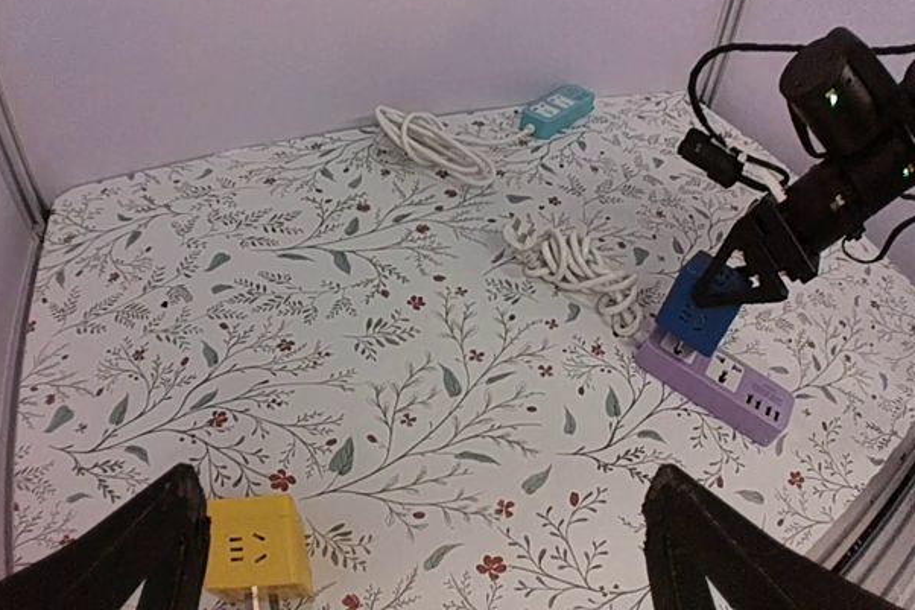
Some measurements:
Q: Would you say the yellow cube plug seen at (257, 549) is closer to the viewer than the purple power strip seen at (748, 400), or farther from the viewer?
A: closer
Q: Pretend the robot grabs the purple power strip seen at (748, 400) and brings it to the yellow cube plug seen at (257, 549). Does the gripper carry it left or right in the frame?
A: left
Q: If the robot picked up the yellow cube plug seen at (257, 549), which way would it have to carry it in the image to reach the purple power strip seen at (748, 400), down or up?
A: up
